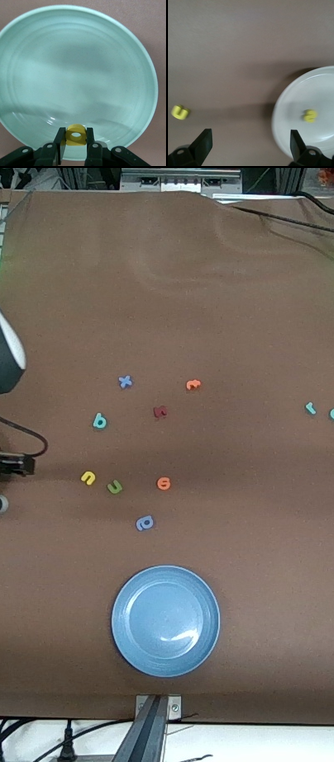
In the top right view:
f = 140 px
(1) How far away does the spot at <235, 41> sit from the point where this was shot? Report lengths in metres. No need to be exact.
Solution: 0.24m or so.
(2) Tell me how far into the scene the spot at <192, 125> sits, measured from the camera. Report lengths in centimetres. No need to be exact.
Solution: The depth is 28cm.
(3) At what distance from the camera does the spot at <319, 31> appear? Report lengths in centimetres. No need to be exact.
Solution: Somewhere near 23cm.
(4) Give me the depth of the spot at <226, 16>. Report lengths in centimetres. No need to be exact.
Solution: About 23cm.
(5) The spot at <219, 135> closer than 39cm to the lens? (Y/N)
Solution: Y
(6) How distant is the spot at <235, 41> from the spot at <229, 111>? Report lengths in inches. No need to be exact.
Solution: Approximately 5in.
